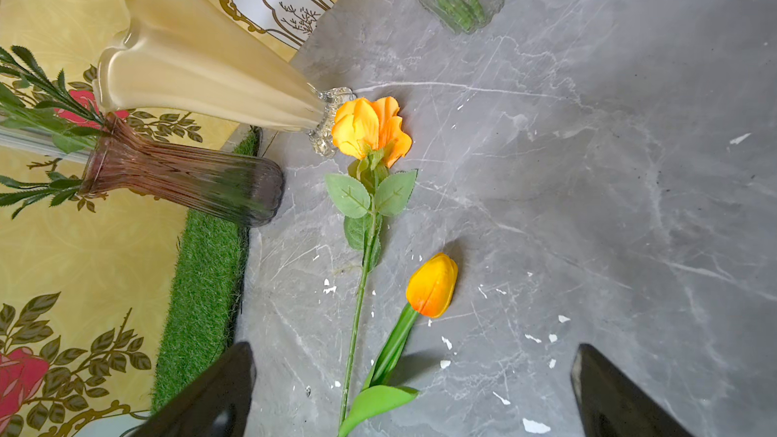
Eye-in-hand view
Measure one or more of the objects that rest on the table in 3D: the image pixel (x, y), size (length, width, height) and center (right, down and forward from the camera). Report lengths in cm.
1. yellow tulip: [430, 290], [4.2, 2.4, 2.9], [3.9, 4.5, 25.7] cm

